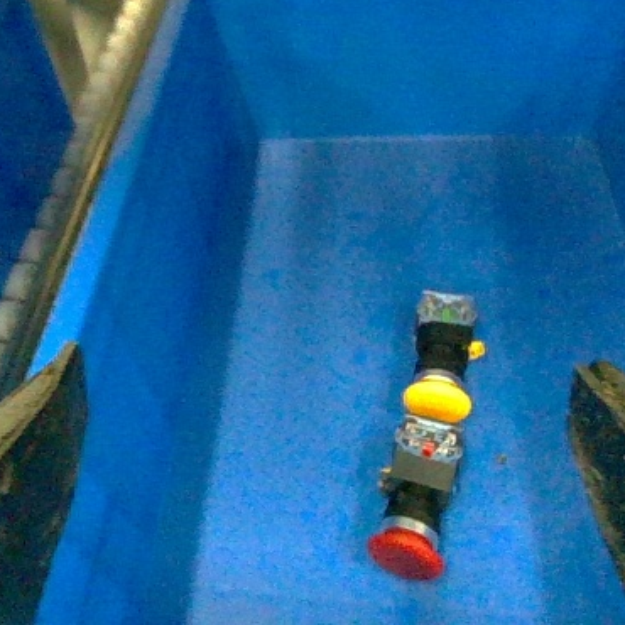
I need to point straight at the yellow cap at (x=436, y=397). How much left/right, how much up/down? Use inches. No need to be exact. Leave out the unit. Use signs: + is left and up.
(-3, -8)
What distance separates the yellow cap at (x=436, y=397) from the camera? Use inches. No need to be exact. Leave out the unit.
15
